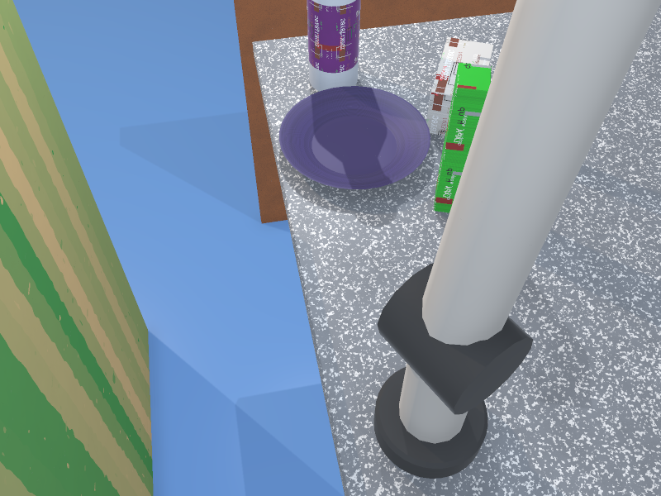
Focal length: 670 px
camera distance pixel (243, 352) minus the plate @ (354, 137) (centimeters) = 72.7
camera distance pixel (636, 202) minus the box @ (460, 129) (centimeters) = 12.6
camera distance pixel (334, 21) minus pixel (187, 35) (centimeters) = -159.6
